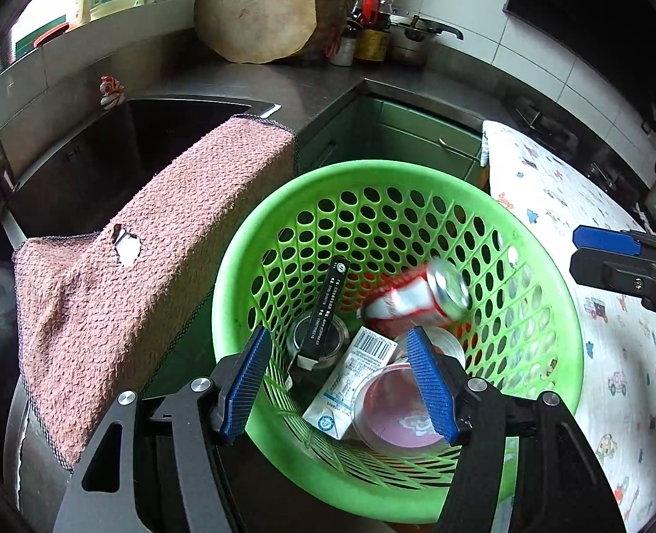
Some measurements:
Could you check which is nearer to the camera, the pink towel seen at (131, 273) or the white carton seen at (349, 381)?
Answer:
pink towel
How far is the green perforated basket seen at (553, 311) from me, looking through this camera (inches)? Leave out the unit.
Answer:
6.6
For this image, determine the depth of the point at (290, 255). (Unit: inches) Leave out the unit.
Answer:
8.6
